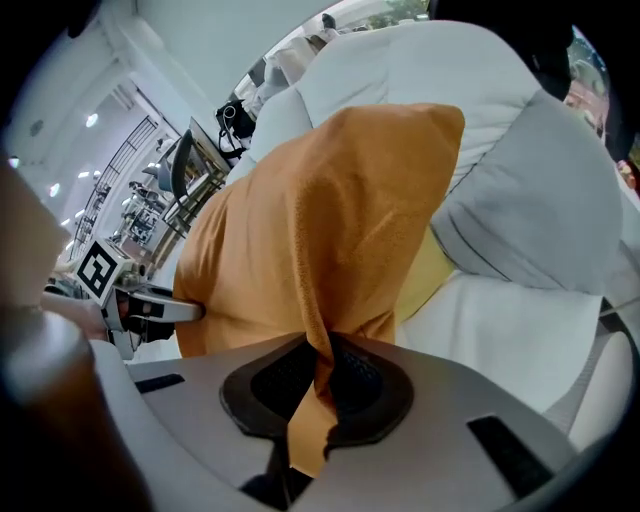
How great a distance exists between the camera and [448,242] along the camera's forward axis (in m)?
0.218

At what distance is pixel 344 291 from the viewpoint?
0.106 m

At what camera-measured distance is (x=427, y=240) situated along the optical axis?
24.5 cm

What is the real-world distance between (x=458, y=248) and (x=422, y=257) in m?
0.064

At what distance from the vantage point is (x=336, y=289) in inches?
4.15

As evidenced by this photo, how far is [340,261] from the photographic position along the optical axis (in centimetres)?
10.3

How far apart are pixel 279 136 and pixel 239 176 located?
0.177m

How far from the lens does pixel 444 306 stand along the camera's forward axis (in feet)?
0.658

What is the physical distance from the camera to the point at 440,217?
23.5cm

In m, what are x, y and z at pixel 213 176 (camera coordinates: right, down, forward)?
(-0.666, -0.531, 0.765)

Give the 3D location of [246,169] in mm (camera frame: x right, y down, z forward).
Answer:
(-225, -282, 399)

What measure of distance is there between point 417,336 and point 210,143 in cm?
248.6

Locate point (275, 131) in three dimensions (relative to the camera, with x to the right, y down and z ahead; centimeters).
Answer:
(-11.8, -34.7, 32.4)

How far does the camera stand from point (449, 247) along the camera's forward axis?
218 mm

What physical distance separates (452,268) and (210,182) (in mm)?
1188

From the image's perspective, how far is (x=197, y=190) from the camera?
67.8 cm

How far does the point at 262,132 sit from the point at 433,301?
0.574 m
